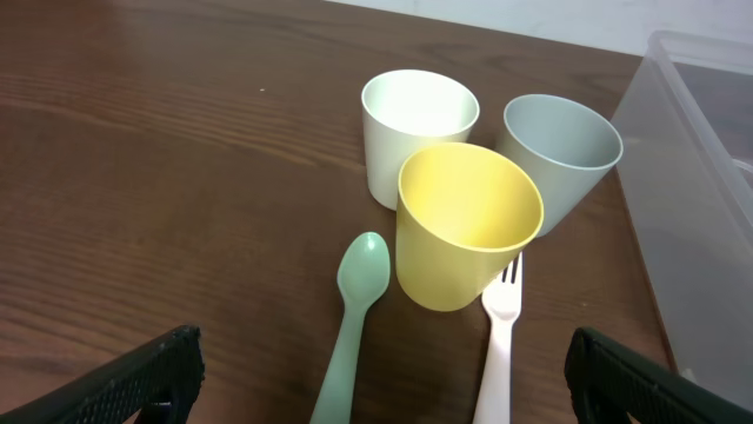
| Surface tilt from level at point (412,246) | 82 degrees |
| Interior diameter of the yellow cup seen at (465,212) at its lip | 0.07 m |
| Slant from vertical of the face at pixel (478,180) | 7 degrees |
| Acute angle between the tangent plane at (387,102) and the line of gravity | 12 degrees |
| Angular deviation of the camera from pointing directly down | 42 degrees |
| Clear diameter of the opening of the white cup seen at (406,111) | 0.07 m |
